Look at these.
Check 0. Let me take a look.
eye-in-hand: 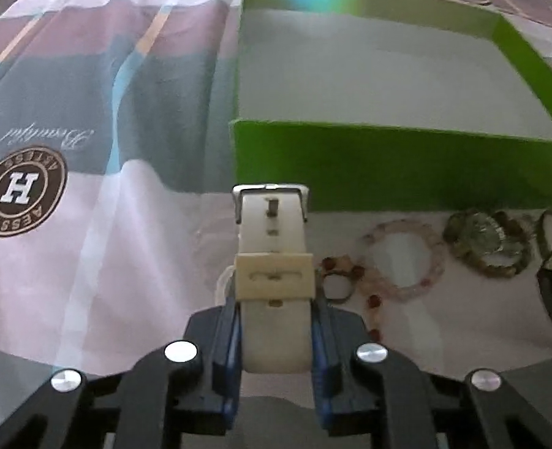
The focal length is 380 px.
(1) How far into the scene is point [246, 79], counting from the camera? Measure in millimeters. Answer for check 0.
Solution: 301 mm
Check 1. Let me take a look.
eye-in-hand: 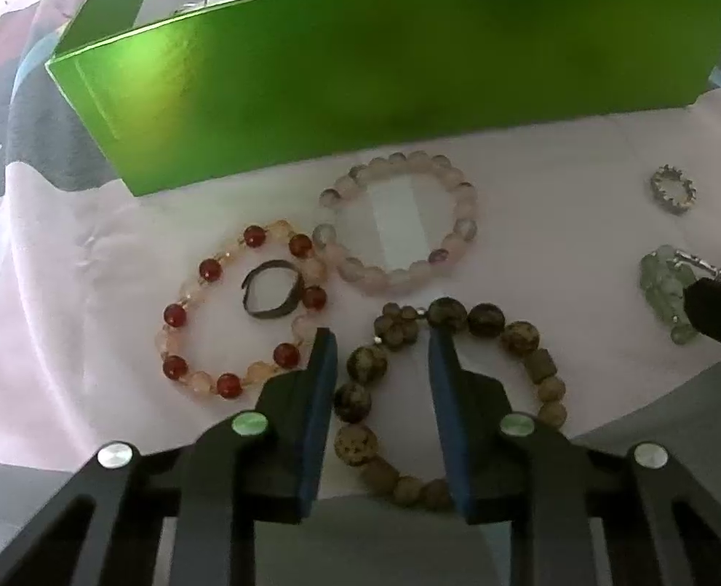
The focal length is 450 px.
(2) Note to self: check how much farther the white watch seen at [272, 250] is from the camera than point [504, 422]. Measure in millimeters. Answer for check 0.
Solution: 57 mm
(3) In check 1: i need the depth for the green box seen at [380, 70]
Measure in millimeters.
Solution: 130 mm
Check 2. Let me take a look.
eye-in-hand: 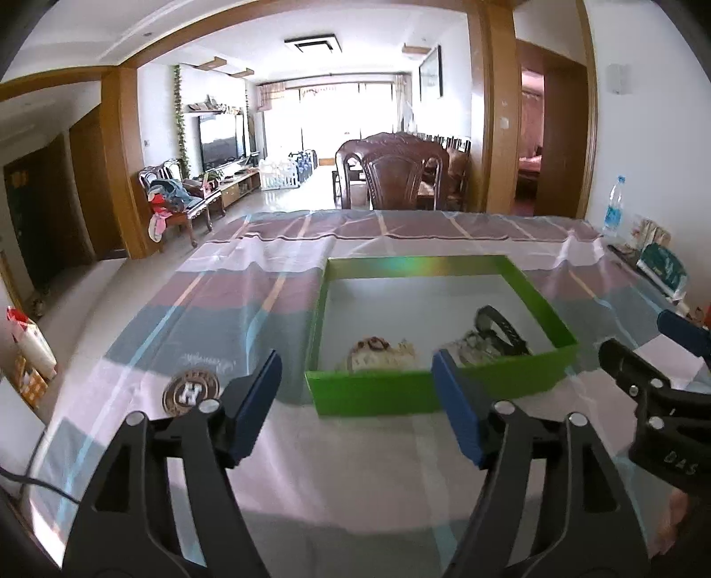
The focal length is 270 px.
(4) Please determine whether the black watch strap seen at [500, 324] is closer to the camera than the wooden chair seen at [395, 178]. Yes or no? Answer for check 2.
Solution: Yes
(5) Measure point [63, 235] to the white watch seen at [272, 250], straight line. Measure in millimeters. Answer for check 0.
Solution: 166 mm
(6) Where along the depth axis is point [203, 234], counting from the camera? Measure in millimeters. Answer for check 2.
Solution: 2856 mm
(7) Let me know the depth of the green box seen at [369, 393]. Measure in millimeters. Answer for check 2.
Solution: 221 mm
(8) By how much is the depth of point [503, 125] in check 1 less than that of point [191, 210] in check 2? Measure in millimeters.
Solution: 2357 mm
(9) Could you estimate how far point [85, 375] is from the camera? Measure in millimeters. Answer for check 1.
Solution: 130 mm
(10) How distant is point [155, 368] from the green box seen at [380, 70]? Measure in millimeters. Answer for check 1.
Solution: 121 mm
